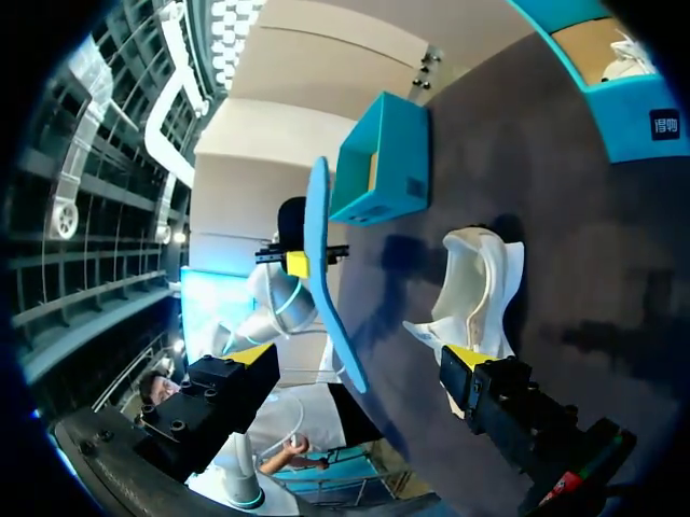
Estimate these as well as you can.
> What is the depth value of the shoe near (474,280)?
Around 31.4 centimetres
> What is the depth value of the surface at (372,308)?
Around 70.5 centimetres
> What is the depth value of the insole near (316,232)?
Around 19.8 centimetres
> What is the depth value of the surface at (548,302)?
Around 22.4 centimetres
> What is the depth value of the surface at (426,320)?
Around 46.4 centimetres
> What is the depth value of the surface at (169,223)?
Around 512.9 centimetres
